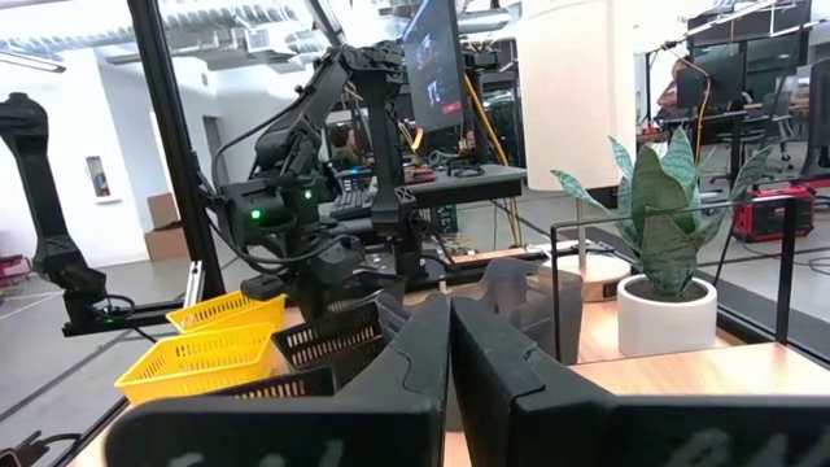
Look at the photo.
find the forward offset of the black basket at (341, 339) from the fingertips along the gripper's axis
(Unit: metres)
0.348 metres

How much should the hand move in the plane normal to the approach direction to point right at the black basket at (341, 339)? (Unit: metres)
0.098 metres to the left and 0.247 metres down

